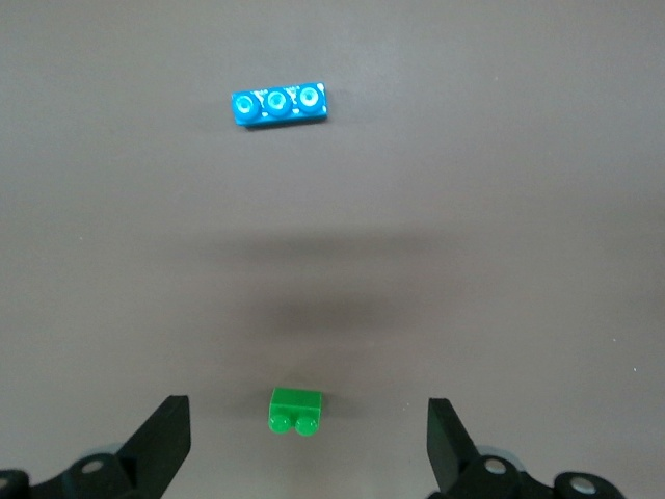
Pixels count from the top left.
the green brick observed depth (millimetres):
488
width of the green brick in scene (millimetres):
63
